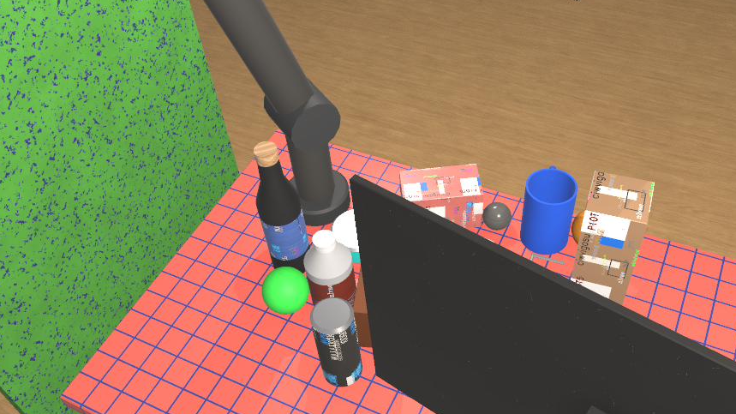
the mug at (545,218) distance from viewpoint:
103 cm
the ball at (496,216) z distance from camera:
109 cm
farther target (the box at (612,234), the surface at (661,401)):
the box at (612,234)
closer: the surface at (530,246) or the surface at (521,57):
the surface at (530,246)
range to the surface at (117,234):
121 cm
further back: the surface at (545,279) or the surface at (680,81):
the surface at (680,81)
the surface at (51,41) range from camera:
97 cm
